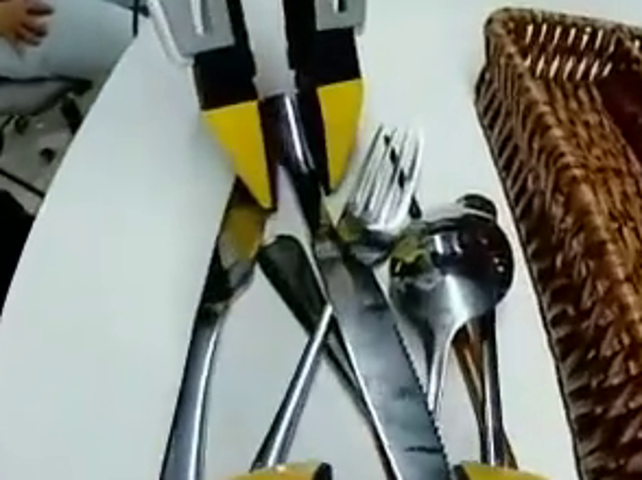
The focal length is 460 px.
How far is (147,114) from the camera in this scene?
25.2 centimetres

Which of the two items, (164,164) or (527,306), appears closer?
(527,306)

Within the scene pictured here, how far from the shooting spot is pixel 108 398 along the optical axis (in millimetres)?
151

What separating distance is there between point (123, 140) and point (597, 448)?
261mm

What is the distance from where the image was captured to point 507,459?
12.6cm

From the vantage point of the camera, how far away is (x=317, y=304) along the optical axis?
169 millimetres

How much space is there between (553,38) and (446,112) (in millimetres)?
77

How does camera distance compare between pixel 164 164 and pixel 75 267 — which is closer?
pixel 75 267

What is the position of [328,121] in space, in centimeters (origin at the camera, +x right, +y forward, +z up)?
(0.2, 18.1, 4.7)

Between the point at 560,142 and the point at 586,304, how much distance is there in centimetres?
5.8

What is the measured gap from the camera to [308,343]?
0.158 meters

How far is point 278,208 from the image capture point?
0.655 feet

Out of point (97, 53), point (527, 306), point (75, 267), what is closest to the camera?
point (527, 306)

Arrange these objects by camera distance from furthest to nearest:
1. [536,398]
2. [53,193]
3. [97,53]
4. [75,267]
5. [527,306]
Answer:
[97,53], [53,193], [75,267], [527,306], [536,398]

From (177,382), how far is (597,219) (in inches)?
5.89

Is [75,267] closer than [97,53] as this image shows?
Yes

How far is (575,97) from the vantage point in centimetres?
23.4

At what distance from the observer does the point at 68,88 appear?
2.657ft

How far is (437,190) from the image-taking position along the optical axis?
20.0 centimetres

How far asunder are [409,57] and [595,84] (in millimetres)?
116

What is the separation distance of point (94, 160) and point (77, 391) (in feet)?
0.430

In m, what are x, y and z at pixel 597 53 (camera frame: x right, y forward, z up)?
(0.155, 0.218, 0.112)

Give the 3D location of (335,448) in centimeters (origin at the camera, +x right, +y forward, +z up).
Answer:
(0.3, 13.7, -6.6)
